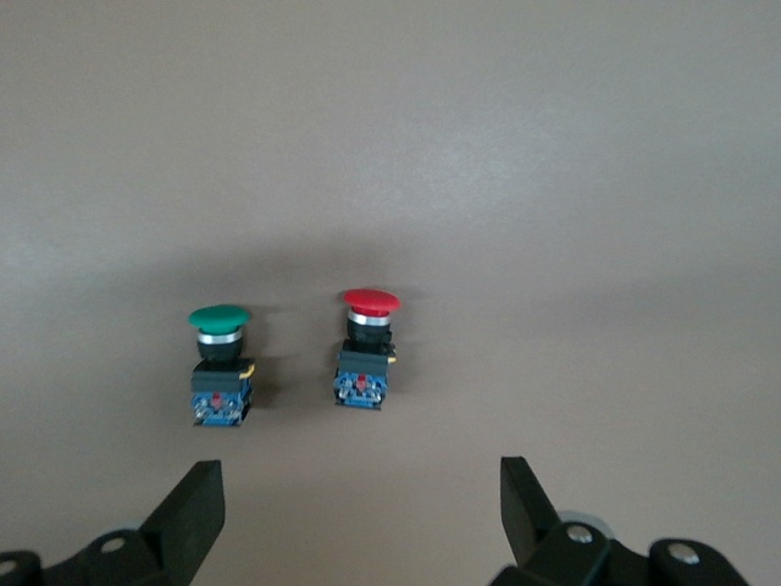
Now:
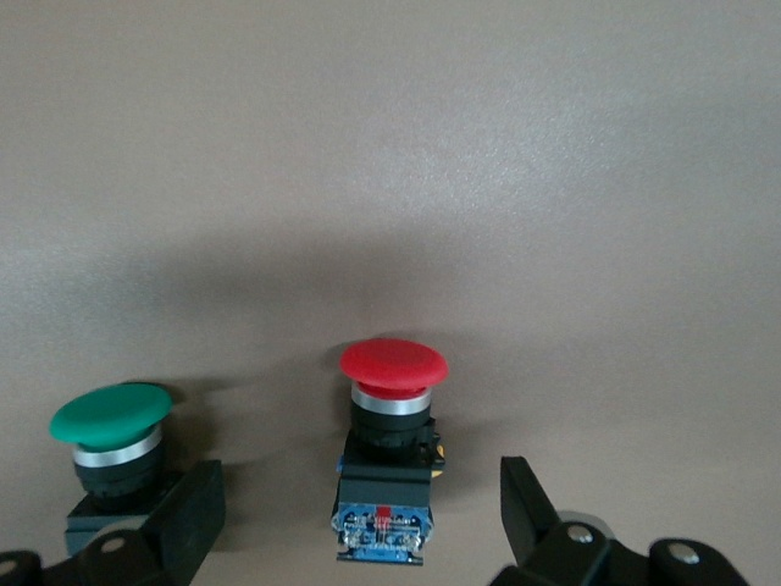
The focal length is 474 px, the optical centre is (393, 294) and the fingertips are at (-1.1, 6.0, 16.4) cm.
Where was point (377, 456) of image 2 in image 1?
[359, 347]
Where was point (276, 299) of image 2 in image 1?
[307, 265]
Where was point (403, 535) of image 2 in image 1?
[371, 392]
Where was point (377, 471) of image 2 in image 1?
[359, 356]
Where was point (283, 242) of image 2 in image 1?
[314, 233]
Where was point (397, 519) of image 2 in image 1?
[368, 382]
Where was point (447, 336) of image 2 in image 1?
[401, 289]
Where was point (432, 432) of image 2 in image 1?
[390, 339]
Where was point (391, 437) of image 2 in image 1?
[367, 337]
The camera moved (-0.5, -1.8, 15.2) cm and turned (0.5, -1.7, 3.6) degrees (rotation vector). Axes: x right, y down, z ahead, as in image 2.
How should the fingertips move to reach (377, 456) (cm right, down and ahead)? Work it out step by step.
Same point in image 1: (359, 347)
Lens distortion: small
Without the rotation = (359, 347) rotated by (-0.5, 1.7, -3.6) degrees = (377, 353)
Shift in y = 353 - 456 = -103 px
Pixels from centre = 353 - 294 = 59 px
Depth = (focal length * move down - pixels from centre * move ahead) / shift = (474 * (-1.8) - 59 * 15.2) / (-103) = (-853.2 - 896.8) / (-103) = -1750 / (-103) = 17.0 cm
Right of the camera = (x - centre x) * depth / focal length = (377 - 393) * 17.0 / 474 = -0.6 cm
Down from the camera = (y - centre y) * depth / focal length = (456 - 294) * 17.0 / 474 = 5.8 cm
Offset = (right, down, depth) - fingertips = (-0.6, 5.8, 17.0) - (-1.1, 6.0, 16.4) = (0.5, -0.2, 0.6) cm
If I closed now, would that point be between the fingertips? maybe
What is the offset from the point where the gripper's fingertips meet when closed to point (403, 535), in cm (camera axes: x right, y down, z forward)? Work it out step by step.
Same point in image 1: (371, 392)
Lens distortion: small
Without the rotation = (371, 392) rotated by (-0.5, 1.7, -3.6) degrees = (391, 397)
Shift in y = 397 - 535 = -138 px
Pixels from centre = 397 - 294 = 103 px
Depth = (focal length * move down - pixels from centre * move ahead) / shift = (474 * (-1.8) - 103 * 15.2) / (-138) = (-853.2 - 1565.6) / (-138) = -2418.8 / (-138) = 17.5 cm
Right of the camera = (x - centre x) * depth / focal length = (403 - 393) * 17.5 / 474 = 0.4 cm
Down from the camera = (y - centre y) * depth / focal length = (535 - 294) * 17.5 / 474 = 8.9 cm
Offset = (right, down, depth) - fingertips = (0.4, 8.9, 17.5) - (-1.1, 6.0, 16.4) = (1.5, 2.9, 1.1) cm
If I closed now, would that point be between the fingertips? no
